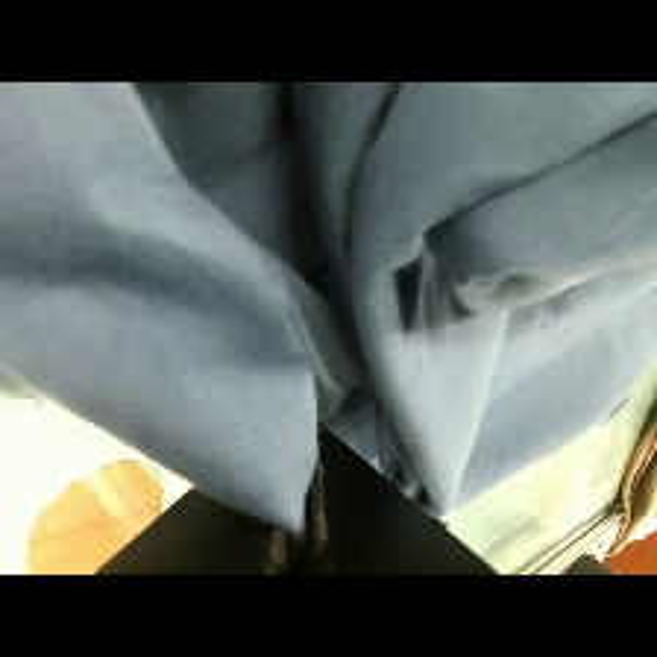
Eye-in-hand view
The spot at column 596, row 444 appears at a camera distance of 556 millimetres.
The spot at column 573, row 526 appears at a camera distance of 638 millimetres.
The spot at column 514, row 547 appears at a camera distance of 510 millimetres.
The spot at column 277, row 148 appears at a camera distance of 152 millimetres.
